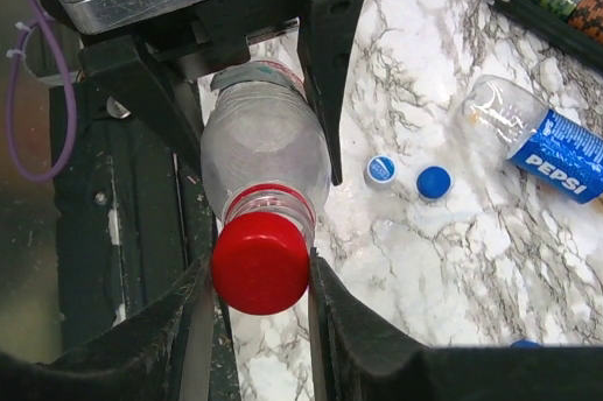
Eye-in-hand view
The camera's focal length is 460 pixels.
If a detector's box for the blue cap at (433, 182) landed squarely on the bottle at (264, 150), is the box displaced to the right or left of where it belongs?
left
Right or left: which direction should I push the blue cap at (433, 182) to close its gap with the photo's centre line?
left
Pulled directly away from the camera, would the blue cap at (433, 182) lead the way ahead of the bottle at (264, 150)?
yes
